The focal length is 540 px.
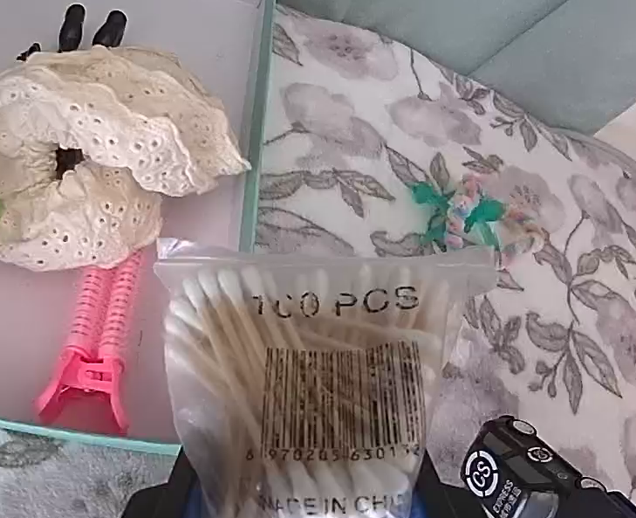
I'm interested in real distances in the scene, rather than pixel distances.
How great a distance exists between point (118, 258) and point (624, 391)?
0.996ft

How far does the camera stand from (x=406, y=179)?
304 millimetres

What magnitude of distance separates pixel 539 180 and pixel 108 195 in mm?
301

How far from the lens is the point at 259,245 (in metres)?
0.243

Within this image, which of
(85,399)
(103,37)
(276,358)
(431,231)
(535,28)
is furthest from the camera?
(535,28)

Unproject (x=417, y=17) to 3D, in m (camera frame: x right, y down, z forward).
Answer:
(0.070, -0.170, 0.346)

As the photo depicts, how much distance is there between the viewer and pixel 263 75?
0.855 feet

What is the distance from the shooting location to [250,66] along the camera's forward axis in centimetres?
29.5

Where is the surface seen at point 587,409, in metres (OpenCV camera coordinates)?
(0.158, 0.084, 0.276)

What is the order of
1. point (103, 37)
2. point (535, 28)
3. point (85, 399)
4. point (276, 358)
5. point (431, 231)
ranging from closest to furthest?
1. point (276, 358)
2. point (85, 399)
3. point (103, 37)
4. point (431, 231)
5. point (535, 28)

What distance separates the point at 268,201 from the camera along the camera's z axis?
0.847 ft

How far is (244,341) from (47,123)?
11.8cm

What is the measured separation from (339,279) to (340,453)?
0.034 meters

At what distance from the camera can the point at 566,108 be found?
395mm

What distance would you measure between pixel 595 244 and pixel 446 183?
135mm

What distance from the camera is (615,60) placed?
13.28 inches

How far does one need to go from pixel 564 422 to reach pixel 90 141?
266 mm

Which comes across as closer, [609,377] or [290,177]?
[290,177]

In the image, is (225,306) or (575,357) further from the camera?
(575,357)

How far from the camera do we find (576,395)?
0.909 feet

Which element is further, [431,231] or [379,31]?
[379,31]

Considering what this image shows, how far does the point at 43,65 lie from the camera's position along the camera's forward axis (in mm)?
162

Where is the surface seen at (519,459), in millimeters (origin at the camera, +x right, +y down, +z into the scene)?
(76, 73, 180)
